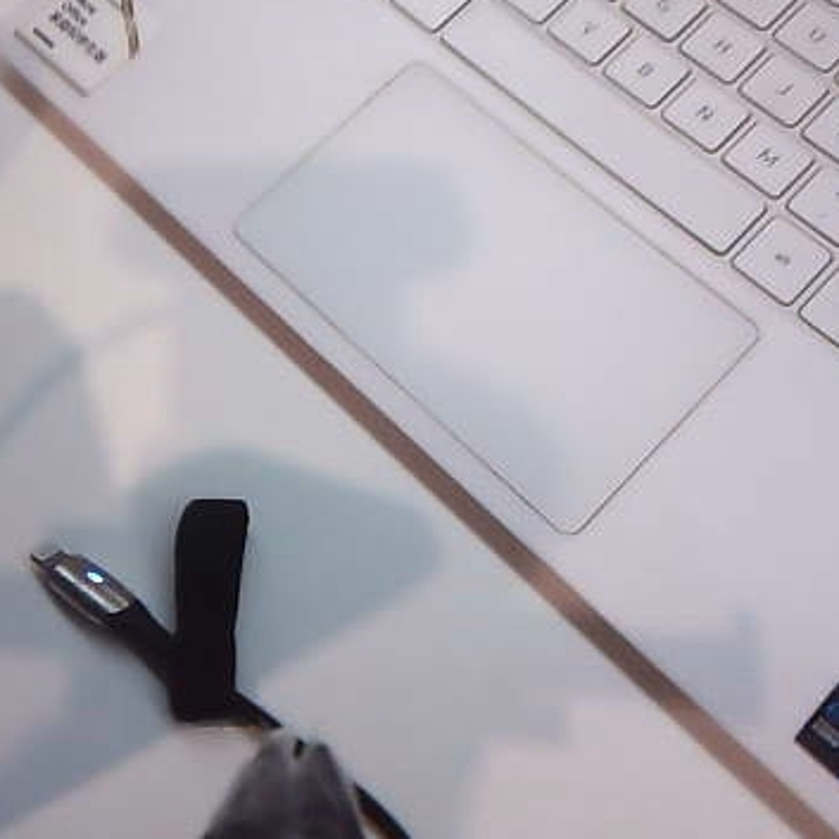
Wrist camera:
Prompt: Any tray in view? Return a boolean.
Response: False

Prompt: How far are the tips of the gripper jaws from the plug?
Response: Approximately 157 mm.

